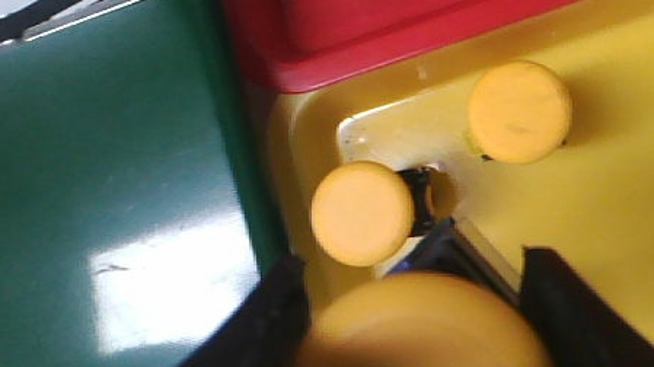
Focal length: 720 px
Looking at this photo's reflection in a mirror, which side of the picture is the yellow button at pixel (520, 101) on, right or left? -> left
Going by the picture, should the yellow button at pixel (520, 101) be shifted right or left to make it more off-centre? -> right
